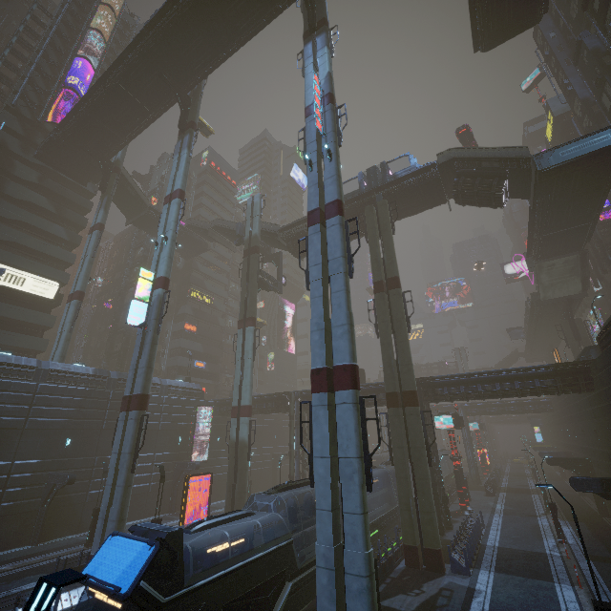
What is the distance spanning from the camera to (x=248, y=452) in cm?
2756

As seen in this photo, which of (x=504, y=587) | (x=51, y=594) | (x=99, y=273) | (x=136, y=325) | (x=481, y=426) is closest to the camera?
(x=51, y=594)

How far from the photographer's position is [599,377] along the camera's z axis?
20.9m

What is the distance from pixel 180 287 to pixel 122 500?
42528 millimetres

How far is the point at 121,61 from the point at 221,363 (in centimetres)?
4456

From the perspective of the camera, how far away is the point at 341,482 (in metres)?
11.7

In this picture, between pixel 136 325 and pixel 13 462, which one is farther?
pixel 13 462

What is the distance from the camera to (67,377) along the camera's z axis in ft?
93.7

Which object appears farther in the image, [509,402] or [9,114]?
[509,402]

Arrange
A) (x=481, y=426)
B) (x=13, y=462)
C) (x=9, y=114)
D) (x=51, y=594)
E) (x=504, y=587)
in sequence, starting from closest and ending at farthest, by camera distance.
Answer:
(x=51, y=594)
(x=504, y=587)
(x=13, y=462)
(x=9, y=114)
(x=481, y=426)

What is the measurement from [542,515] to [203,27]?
55494 millimetres

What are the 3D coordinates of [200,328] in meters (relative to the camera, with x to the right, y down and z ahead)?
(-18.62, 4.17, 54.41)

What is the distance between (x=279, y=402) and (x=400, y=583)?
22142 mm

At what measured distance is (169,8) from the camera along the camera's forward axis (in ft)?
87.5

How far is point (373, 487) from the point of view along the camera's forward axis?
22.8m

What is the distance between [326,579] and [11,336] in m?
41.3

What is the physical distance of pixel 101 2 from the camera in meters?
50.7

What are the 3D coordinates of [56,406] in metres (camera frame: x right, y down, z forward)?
(-21.89, 8.87, 26.89)

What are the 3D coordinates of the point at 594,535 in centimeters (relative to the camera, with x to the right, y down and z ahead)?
(2233, 1776, 2362)

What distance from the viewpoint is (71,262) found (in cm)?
4091

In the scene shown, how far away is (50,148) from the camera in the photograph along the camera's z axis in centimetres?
3844

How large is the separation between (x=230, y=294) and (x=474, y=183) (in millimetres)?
52130

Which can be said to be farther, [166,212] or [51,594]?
[166,212]
